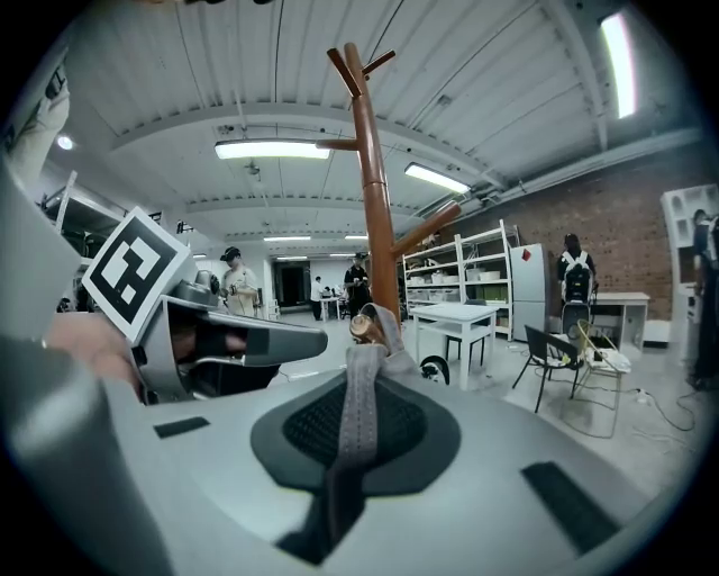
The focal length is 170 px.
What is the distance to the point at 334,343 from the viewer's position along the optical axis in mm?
3066

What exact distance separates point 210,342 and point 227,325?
18 mm

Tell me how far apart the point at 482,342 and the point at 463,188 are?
2.139 metres

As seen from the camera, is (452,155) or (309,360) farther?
(309,360)

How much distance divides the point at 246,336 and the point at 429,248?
4.183 meters

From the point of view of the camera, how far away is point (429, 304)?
381.2cm

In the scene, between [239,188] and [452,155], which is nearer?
[452,155]

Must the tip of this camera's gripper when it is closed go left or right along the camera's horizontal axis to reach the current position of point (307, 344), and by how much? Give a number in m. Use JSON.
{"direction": "left", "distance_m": 0.037}

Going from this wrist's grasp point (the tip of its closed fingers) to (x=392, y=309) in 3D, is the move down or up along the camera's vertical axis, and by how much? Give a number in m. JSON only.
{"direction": "up", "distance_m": 0.026}

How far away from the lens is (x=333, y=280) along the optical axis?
200.05 inches

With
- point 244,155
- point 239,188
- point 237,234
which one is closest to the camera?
point 244,155

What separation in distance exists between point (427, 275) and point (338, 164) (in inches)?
117.10

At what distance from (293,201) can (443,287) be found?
3552 mm

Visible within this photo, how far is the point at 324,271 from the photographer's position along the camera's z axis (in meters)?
4.864

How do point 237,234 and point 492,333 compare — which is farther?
point 237,234

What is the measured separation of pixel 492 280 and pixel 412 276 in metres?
2.238

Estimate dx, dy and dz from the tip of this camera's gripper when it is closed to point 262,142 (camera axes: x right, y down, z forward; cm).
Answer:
(-88.8, -134.3, 101.8)

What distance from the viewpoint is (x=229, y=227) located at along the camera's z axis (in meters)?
3.436

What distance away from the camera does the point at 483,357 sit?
185.3 centimetres

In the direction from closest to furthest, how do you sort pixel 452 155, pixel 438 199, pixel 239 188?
pixel 452 155
pixel 239 188
pixel 438 199

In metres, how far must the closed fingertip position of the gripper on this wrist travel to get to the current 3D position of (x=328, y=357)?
2.629

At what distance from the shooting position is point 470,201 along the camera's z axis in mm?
2689

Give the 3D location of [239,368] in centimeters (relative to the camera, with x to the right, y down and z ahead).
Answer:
(-10.2, 6.9, 11.6)

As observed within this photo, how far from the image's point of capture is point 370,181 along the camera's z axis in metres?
0.189

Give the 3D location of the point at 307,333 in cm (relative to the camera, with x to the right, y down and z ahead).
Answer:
(-4.4, 3.9, 13.2)

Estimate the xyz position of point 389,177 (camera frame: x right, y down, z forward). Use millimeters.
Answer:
(435, -1741, 2436)

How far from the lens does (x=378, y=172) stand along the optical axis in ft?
0.625
